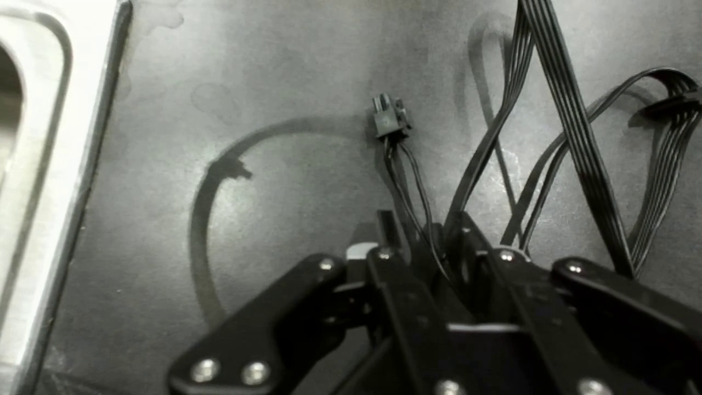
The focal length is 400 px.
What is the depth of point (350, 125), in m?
0.201
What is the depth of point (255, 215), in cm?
19.8
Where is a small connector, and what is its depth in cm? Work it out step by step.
Position in the image: (393, 124)
Edge pixels: (374, 119), (407, 114)
Span in pixels = sqrt((407 - 374)**2 + (119 - 114)**2) = 33 px
True span ~ 1.6 cm
Depth = focal length * true span / span in pixels = 400 * 1.6 / 33 = 19.4 cm
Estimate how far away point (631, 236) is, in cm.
18.8
